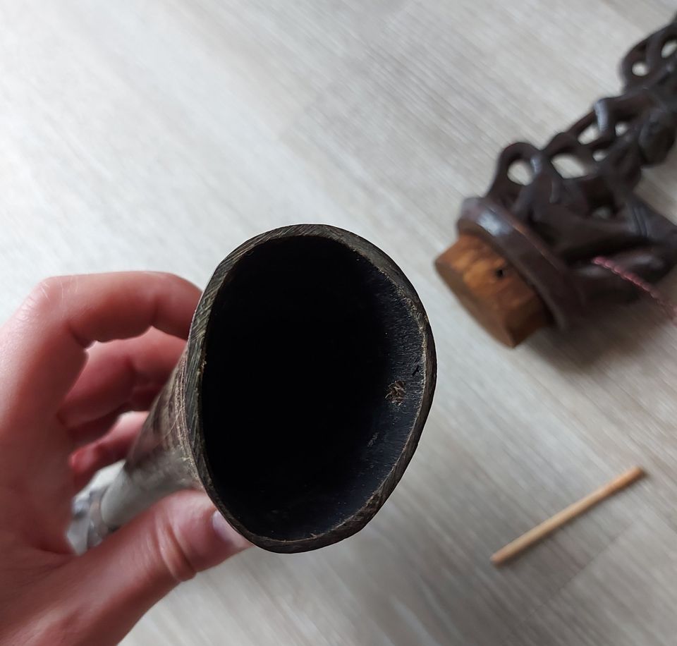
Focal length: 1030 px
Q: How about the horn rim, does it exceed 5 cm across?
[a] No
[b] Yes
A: b
